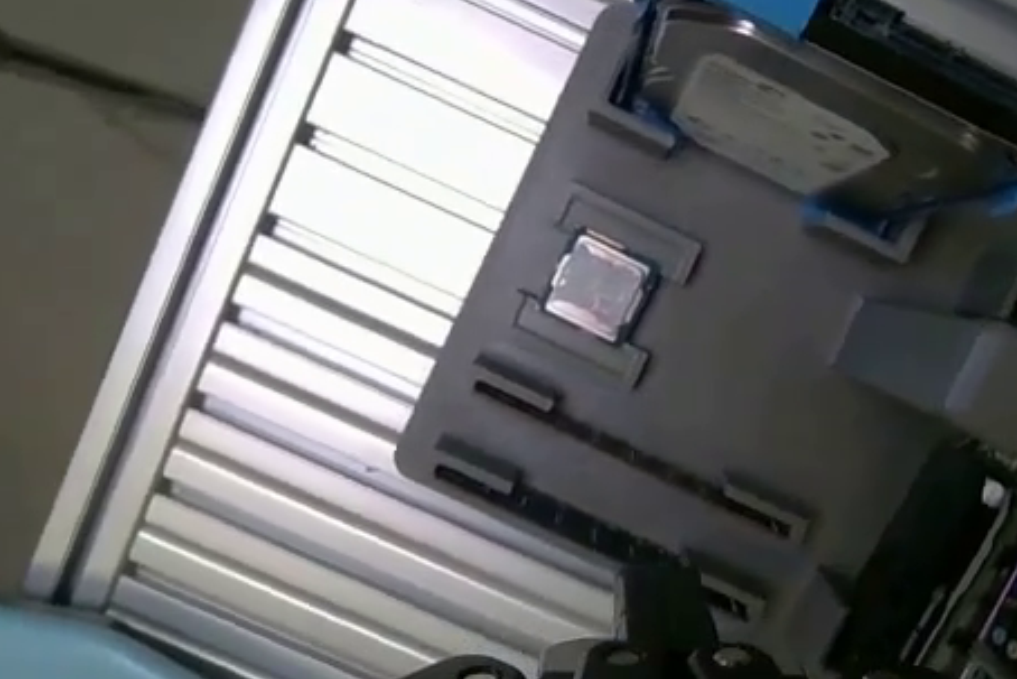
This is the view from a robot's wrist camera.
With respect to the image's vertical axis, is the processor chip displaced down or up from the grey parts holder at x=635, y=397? up
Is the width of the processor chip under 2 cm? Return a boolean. false
